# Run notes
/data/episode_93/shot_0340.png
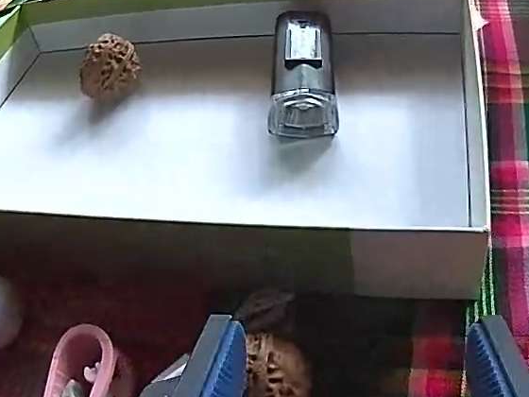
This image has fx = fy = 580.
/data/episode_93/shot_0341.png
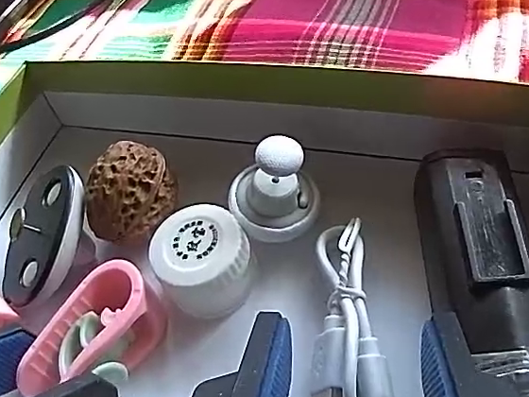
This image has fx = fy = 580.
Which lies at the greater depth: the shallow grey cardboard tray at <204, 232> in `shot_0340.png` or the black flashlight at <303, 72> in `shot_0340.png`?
black flashlight
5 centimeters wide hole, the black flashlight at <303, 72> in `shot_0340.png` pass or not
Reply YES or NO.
YES
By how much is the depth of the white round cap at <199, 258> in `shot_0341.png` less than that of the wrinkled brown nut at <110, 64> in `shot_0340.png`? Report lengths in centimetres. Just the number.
9.6
